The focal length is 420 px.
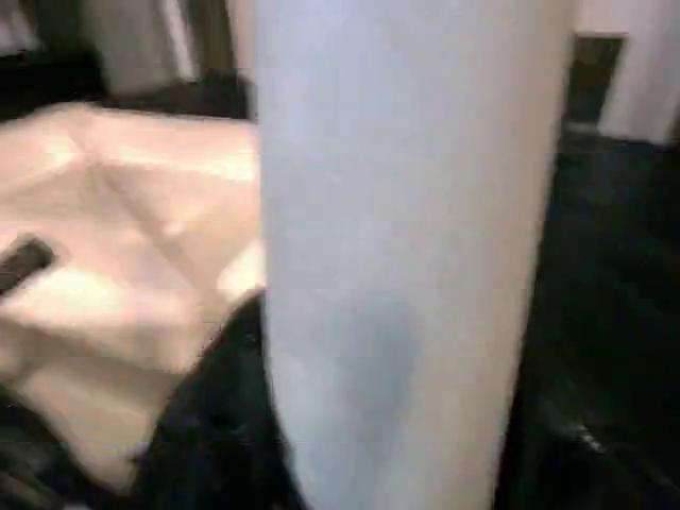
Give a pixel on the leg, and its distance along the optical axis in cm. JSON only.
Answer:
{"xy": [404, 244], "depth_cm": 5.9}

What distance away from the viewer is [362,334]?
64mm

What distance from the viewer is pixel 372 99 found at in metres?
0.053

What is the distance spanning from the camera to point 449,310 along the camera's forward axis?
0.062 m

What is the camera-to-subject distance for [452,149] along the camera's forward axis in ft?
0.177

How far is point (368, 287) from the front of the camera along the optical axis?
6.1 centimetres

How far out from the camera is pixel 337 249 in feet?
0.197

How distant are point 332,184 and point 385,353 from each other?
27mm

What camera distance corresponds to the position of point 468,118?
5.3cm

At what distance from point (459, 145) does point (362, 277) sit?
0.022m

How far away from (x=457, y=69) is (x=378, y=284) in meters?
0.030

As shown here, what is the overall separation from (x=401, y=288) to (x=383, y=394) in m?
0.019

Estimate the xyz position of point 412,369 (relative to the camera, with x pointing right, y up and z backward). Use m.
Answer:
(0.012, -0.017, -0.065)

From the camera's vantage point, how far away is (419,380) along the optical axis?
0.066 meters

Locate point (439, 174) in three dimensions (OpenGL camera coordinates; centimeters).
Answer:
(1.3, 1.1, -5.5)
